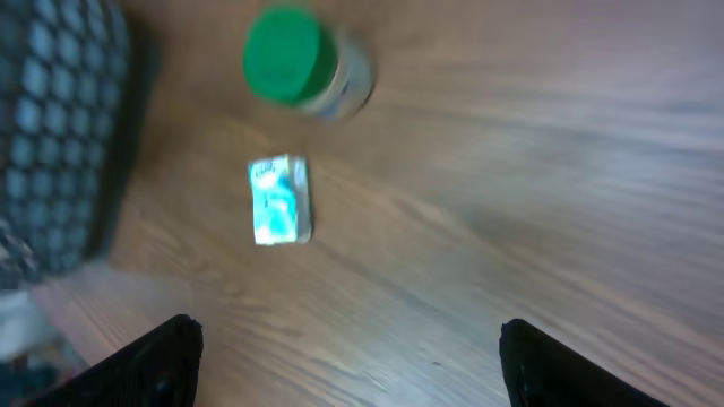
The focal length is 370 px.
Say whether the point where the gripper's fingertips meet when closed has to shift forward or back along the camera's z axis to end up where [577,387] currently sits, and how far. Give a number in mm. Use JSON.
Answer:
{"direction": "back", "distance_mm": 29}

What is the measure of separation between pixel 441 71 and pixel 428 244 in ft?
0.44

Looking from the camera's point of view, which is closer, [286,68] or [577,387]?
[577,387]

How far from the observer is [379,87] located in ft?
1.00

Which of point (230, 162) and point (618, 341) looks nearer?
point (618, 341)

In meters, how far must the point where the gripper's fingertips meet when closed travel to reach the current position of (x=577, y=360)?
0.05

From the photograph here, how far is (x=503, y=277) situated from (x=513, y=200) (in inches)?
2.20

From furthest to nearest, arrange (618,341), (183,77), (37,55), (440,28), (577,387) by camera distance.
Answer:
1. (183,77)
2. (37,55)
3. (440,28)
4. (618,341)
5. (577,387)

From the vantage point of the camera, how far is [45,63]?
1.108ft

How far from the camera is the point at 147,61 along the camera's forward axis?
435mm

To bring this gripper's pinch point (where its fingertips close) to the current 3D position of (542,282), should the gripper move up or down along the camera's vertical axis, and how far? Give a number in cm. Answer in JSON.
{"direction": "down", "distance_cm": 2.1}

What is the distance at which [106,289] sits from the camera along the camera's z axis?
1.683ft

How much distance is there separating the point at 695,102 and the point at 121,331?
2.106 feet

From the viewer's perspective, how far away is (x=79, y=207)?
16.90 inches

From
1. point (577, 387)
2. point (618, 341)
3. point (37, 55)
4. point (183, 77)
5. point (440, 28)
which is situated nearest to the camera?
point (577, 387)

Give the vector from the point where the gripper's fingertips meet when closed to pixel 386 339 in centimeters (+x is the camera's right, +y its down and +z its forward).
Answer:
(2.4, 8.2, 21.5)

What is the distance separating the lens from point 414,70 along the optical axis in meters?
0.29

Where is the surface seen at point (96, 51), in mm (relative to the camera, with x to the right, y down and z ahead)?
(-267, -154, 370)

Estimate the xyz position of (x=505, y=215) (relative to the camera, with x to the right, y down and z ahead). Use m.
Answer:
(0.105, 0.010, 0.263)

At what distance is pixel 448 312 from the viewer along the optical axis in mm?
284

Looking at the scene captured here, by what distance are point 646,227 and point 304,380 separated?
306 mm

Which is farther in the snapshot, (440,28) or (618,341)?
(440,28)

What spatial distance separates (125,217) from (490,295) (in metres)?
0.47

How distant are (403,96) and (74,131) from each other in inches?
13.73

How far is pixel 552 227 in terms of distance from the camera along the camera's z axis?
0.816 feet

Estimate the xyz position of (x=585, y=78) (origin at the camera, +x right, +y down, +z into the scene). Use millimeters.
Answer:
(148, -80, 237)

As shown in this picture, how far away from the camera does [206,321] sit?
1.365 feet
